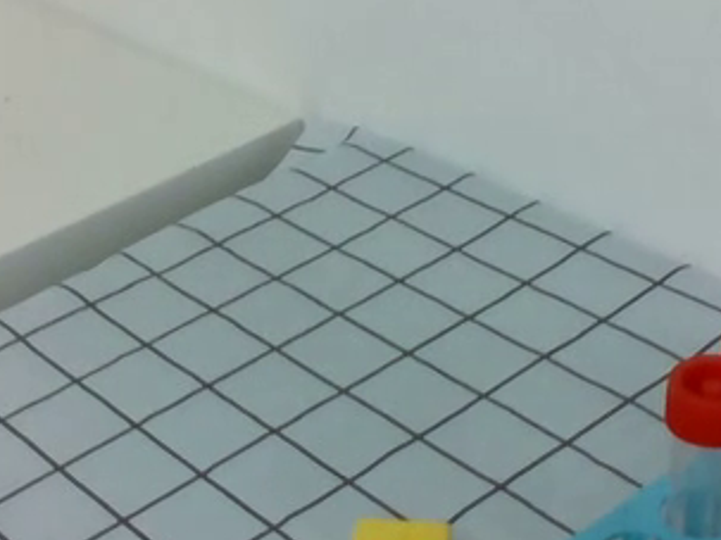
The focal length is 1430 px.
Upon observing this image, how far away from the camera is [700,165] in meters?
0.68

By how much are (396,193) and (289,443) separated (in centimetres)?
21.6

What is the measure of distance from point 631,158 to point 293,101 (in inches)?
10.28

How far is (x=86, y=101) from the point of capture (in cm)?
91.3

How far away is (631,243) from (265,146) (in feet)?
0.80

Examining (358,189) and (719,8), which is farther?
(358,189)

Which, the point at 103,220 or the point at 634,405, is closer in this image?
the point at 634,405

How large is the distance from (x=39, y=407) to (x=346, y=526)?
168mm

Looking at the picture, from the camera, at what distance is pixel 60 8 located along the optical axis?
1.04m

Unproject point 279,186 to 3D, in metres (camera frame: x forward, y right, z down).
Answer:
(0.805, -0.045, -0.046)

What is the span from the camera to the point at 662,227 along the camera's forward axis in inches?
28.22

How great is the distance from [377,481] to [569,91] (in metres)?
0.24

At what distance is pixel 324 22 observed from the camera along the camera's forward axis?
2.794 ft

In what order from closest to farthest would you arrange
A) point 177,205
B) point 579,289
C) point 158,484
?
point 158,484 → point 579,289 → point 177,205

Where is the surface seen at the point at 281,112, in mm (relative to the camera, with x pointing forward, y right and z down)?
(886, -48, -96)

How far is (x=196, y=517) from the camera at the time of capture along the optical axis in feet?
1.91

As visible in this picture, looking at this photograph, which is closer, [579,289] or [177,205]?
[579,289]

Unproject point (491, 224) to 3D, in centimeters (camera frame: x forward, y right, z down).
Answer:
(76.1, 6.9, -2.4)

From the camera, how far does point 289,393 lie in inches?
25.69

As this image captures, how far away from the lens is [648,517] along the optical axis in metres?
0.48

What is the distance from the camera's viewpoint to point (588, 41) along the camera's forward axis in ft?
2.31

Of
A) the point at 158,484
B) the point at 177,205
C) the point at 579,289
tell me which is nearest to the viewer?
the point at 158,484

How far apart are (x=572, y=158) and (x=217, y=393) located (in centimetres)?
22.6
